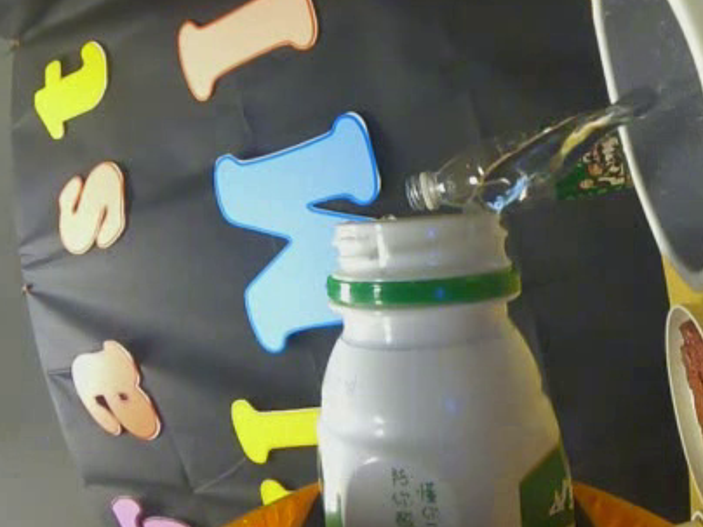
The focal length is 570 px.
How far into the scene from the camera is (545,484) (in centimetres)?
9.7

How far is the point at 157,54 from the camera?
99.7 cm

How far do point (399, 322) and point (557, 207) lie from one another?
66.2cm

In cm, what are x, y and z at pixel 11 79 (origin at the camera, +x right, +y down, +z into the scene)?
(-94.9, -55.4, 127.5)

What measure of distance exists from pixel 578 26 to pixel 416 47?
234 mm

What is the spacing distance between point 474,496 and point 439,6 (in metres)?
0.816

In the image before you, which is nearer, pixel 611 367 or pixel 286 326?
pixel 611 367

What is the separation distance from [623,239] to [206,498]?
0.953m

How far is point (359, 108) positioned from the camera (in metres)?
0.823

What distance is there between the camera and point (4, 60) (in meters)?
1.246

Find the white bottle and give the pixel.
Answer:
(439,501)

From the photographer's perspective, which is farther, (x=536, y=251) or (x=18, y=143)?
(x=18, y=143)

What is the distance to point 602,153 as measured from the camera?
31.7cm

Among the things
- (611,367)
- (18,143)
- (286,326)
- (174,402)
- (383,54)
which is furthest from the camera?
(18,143)

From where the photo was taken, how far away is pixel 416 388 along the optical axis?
96 mm

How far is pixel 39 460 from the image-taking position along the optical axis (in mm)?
1433

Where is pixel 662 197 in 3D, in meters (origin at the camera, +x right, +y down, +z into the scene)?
(0.066, -0.017, 0.108)

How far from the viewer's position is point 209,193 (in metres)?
0.972
